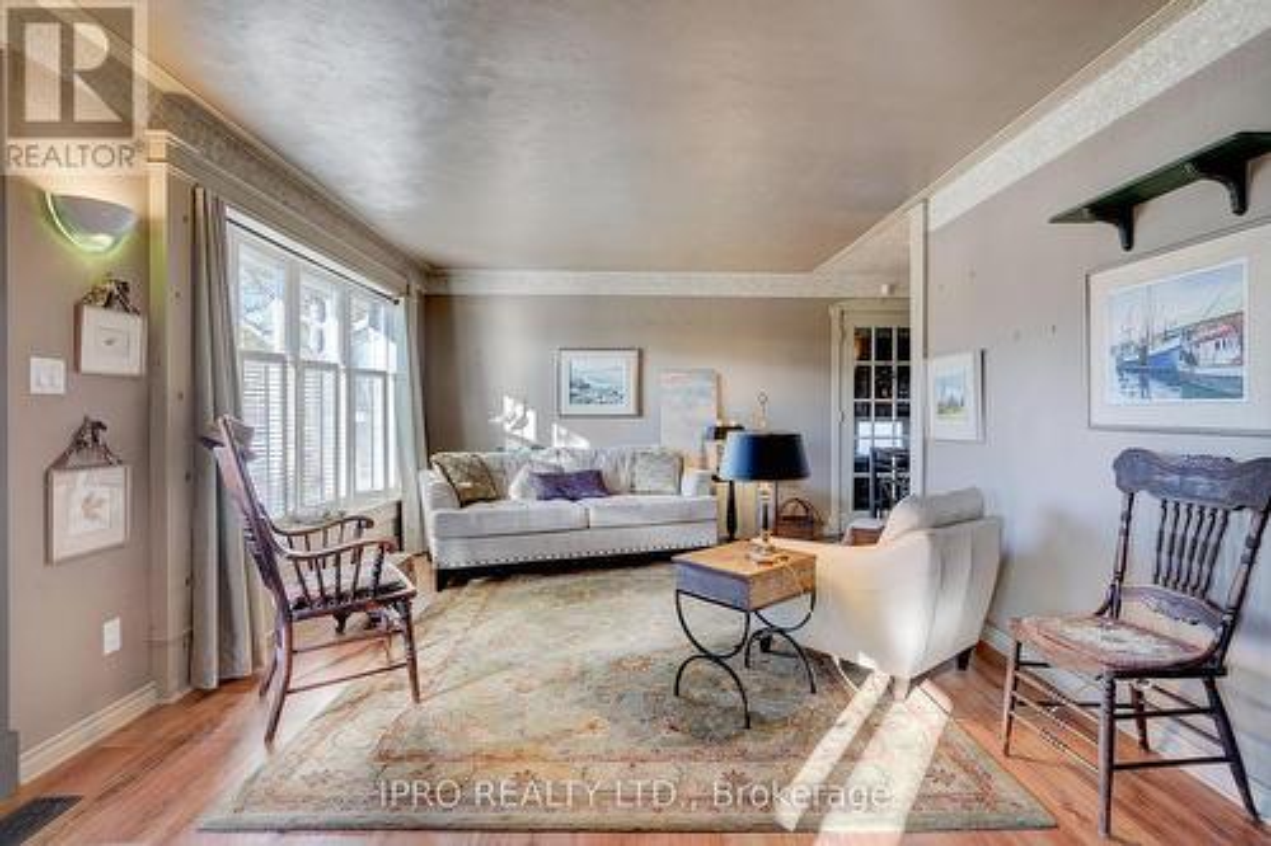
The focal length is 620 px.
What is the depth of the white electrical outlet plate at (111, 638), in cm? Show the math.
Opposite edges: (111, 618), (112, 653)
True span ~ 14.1 cm
Span in the image = sqrt((112 - 111)**2 + (653 - 618)**2) = 35 px
Distance from the camera = focal length * true span / span in the image = 620 * 14.1 / 35 = 249.8 cm
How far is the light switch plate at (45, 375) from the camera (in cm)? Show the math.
Opposite edges: (48, 356), (48, 395)
True span ~ 13.6 cm
Span in the image = 395 - 356 = 39 px
Distance from the camera = focal length * true span / span in the image = 620 * 13.6 / 39 = 216.2 cm
